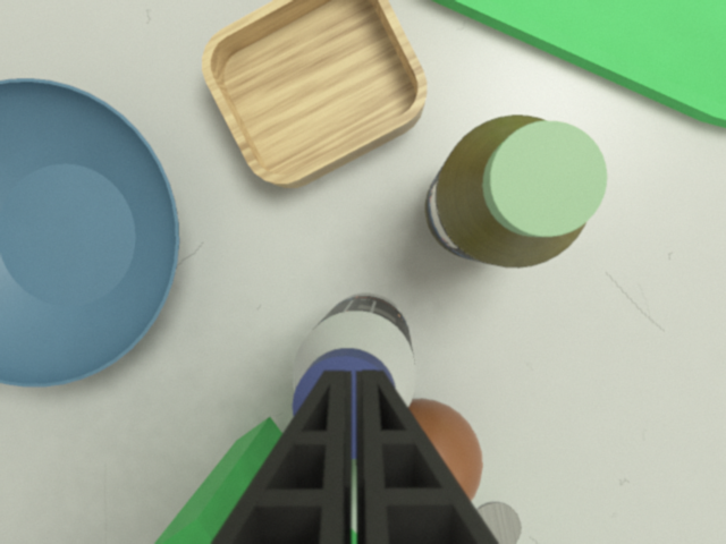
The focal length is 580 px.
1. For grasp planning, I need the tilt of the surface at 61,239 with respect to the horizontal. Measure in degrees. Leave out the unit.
0
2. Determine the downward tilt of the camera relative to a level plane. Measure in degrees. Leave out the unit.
86
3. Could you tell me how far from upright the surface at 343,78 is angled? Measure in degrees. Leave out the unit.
90
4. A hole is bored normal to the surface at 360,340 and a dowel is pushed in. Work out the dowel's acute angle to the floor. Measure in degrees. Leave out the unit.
20
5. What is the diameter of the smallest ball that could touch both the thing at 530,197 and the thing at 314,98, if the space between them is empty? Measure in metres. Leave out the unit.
0.025
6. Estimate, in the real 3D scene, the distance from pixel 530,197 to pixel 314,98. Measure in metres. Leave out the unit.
0.159
